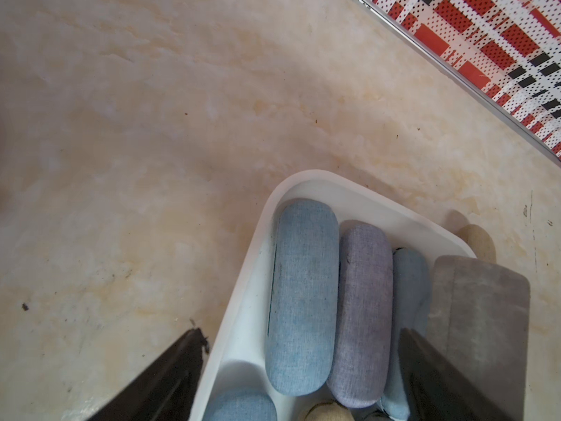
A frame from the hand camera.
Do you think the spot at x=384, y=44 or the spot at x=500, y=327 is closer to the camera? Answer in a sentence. Of the spot at x=384, y=44 and the spot at x=500, y=327, the camera is closer to the spot at x=500, y=327.
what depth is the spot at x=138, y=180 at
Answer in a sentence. The spot at x=138, y=180 is at a depth of 22.2 cm.
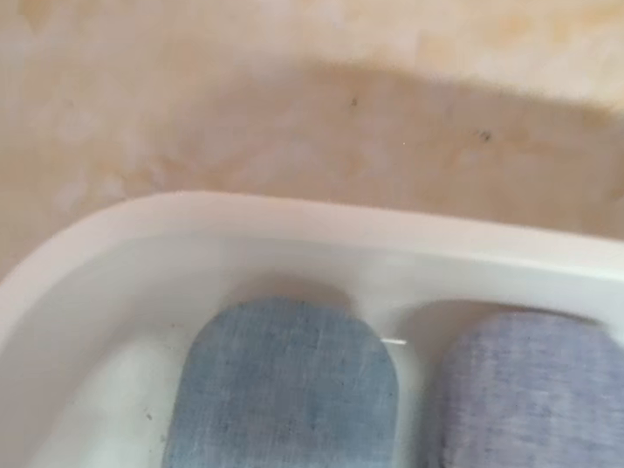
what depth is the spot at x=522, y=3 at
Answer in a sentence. The spot at x=522, y=3 is at a depth of 21.2 cm.
